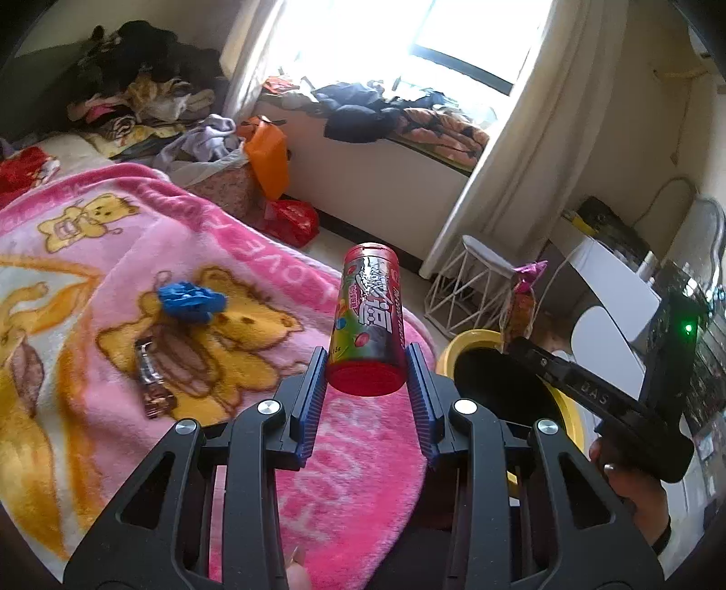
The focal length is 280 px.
Query: Would a person facing the camera see the red candy tube to the left of the dark wrapper?
Result: yes
Query: If this photo were mirrored horizontally, would the red candy tube appear to the left or right of the dark wrapper?
Result: left
